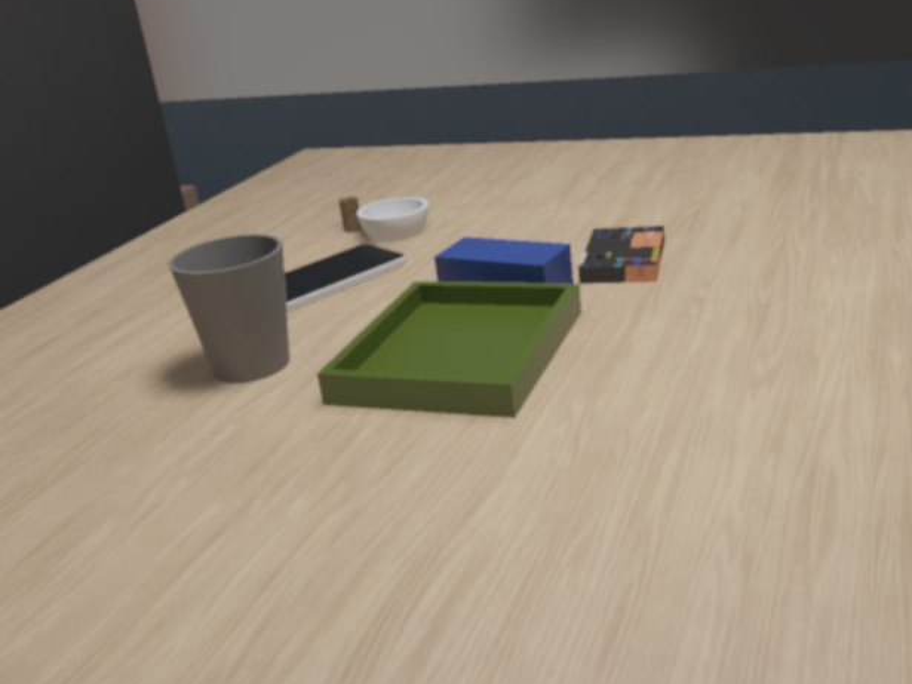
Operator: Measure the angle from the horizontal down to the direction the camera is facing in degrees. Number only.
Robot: 24
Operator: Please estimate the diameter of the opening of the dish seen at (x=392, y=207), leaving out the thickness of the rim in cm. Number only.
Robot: 5.8
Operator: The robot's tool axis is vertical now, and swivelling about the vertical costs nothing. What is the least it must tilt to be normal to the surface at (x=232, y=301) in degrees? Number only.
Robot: 82
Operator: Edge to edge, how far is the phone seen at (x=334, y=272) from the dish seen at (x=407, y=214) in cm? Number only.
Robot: 2.1
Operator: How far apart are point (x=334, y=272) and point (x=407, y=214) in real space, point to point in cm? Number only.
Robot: 10.8
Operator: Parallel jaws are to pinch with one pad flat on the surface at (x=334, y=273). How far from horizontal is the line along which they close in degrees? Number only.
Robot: 90
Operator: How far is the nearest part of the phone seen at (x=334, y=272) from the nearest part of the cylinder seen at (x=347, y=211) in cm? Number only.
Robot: 6.6
